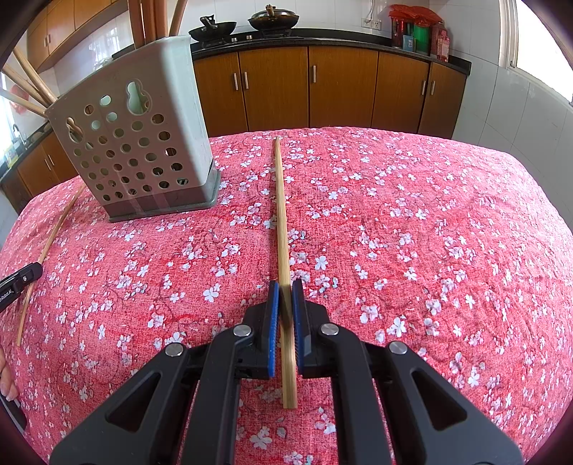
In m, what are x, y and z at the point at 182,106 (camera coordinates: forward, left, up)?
(0.118, 0.069, 0.084)

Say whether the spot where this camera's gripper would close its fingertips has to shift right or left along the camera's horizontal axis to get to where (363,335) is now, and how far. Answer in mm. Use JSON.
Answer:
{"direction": "right", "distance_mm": 42}

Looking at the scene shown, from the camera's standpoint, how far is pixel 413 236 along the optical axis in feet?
0.502

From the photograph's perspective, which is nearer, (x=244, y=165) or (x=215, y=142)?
(x=244, y=165)

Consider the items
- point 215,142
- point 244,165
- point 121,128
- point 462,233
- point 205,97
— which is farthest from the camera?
point 205,97

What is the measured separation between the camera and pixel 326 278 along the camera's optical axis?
136 mm

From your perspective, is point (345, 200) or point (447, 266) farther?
point (345, 200)

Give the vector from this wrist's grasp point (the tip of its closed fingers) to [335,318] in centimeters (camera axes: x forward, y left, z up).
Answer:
(-1.1, -2.7, -1.3)

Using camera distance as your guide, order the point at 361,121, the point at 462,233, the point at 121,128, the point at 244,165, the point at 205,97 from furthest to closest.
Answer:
the point at 361,121, the point at 205,97, the point at 244,165, the point at 462,233, the point at 121,128

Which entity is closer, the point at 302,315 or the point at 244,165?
the point at 302,315

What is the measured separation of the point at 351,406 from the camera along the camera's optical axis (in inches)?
1.70

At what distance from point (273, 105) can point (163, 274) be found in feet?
4.207

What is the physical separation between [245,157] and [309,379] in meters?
0.218

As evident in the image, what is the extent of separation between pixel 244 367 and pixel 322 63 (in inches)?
53.16

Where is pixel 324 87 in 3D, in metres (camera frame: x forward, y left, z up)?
(1.075, -0.222, 0.843)

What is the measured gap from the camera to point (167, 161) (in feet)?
0.479

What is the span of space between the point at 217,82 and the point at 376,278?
1.316 metres

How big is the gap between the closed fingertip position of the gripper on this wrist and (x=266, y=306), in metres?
0.035

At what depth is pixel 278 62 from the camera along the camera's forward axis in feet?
3.107

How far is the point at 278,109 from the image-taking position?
1.175 meters

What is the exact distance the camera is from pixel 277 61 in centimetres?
94.5

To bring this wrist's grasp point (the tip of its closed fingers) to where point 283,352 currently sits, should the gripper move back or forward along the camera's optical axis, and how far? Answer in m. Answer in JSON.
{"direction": "back", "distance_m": 0.024}

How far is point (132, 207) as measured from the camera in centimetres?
17.5

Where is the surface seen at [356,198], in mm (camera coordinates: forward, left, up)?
(184, -61, 30)

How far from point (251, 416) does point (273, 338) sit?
0.056 metres

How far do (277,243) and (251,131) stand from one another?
1.309 metres

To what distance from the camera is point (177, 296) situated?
129 millimetres
